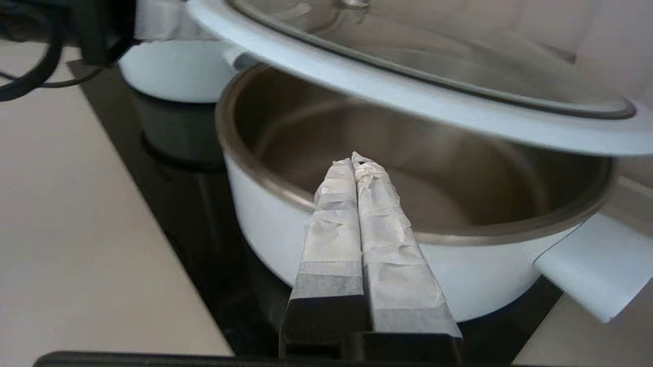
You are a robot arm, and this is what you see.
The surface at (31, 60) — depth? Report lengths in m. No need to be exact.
I'd say 0.62 meters.

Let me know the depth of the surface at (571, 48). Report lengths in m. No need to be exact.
About 0.36 meters from the camera.

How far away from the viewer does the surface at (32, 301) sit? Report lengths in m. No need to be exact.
0.25 meters or so.

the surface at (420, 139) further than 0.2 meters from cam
Yes.

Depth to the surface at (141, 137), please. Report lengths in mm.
Roughly 438 millimeters from the viewpoint.

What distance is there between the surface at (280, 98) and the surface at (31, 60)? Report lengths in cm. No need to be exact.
Roughly 58 centimeters in a straight line.

